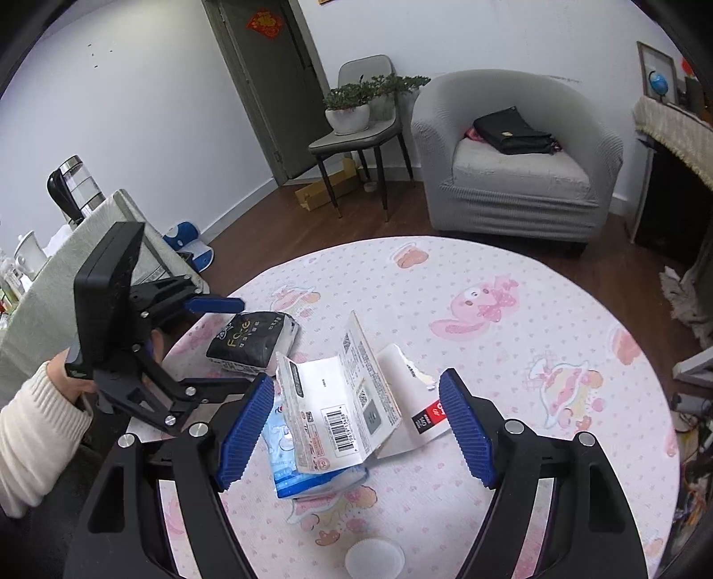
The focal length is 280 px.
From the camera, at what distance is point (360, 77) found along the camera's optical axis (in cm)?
103.8

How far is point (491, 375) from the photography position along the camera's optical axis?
6.22 inches

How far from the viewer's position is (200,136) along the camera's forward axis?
59.13 inches

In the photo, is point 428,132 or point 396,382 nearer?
point 396,382

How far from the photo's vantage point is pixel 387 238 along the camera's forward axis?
0.29 meters

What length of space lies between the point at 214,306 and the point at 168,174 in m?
1.87

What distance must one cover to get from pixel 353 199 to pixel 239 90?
1.44m

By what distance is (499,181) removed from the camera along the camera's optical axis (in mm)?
705

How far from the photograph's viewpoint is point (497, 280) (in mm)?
209

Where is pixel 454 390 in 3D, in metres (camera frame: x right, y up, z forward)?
(0.038, -0.035, 0.097)

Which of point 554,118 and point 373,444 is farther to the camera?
point 554,118

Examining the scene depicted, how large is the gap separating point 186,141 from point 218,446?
214.4cm

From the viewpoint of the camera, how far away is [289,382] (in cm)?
15.2

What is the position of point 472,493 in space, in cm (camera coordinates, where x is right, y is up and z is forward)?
(6.3, -10.6, 11.2)

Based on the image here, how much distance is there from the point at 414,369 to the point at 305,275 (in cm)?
16.0

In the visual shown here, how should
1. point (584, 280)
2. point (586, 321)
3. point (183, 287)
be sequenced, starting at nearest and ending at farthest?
point (586, 321) < point (183, 287) < point (584, 280)

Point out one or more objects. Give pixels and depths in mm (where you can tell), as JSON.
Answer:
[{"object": "white cap", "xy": [374, 557]}, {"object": "torn white carton", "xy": [352, 401], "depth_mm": 149}, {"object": "blue tissue pack", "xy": [290, 468]}]

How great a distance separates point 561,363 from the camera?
5.65 inches
